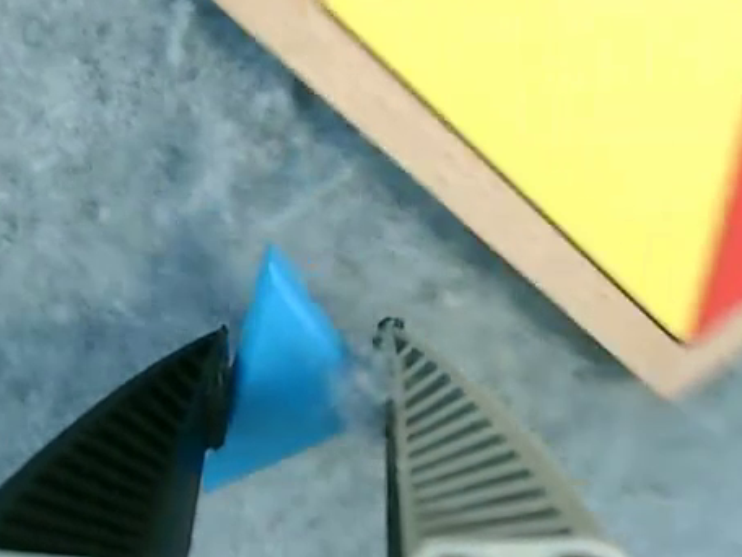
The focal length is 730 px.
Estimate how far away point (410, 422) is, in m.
0.10
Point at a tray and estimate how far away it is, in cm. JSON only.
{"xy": [445, 168], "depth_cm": 12.1}
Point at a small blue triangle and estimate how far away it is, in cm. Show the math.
Position in the image: (279, 396)
Opposite edges: (235, 367), (337, 395)
Span in pixels = √((337 − 235)² + (395 − 367)²) = 106 px
Real span ≈ 1.8 cm
Depth = focal length × real span ÷ span in pixels = 730 × 1.8 ÷ 106 = 12.4 cm
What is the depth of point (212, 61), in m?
0.12
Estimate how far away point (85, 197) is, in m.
0.13
